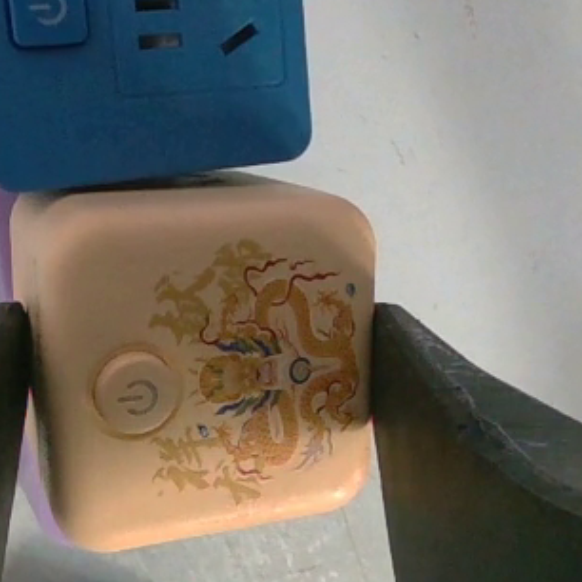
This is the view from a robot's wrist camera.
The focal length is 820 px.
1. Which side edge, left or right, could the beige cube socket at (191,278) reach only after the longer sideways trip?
right
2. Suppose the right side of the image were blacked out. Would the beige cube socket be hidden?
no
